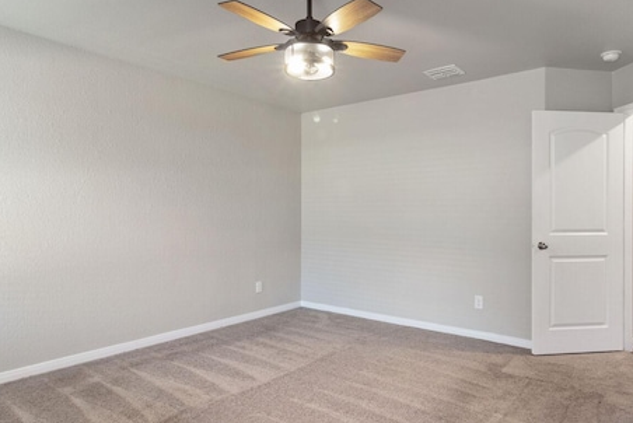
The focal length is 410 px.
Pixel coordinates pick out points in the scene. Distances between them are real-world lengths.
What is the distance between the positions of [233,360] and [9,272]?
1.75m

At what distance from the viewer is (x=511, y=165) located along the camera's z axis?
12.1ft

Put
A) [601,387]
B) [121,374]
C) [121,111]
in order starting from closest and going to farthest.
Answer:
[601,387] < [121,374] < [121,111]

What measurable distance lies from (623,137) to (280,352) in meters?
3.55

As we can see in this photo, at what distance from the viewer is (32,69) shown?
10.9 feet

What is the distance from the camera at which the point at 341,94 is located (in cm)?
454

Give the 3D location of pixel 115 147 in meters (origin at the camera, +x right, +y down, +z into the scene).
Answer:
(-1.70, -0.54, 3.72)

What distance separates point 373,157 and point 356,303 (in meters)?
1.75

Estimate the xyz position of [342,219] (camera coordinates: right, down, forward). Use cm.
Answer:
(34, 11, 501)

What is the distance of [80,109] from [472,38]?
10.3 ft

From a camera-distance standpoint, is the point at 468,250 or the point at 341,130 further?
the point at 341,130

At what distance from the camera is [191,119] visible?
4.24 metres

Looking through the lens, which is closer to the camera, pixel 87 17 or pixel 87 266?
pixel 87 17

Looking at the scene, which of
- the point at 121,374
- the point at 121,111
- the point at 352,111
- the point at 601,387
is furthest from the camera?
the point at 352,111

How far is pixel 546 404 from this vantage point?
2419 millimetres

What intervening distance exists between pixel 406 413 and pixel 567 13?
9.04 ft

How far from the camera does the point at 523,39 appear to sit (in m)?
2.98

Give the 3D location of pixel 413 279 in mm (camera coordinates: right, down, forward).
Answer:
(1080, 750, 4332)

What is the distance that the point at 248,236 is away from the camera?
4.77m

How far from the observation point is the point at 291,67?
231 centimetres

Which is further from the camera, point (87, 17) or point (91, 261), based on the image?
point (91, 261)

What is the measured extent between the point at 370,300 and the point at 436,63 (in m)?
2.65

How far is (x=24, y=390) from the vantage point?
9.67 feet
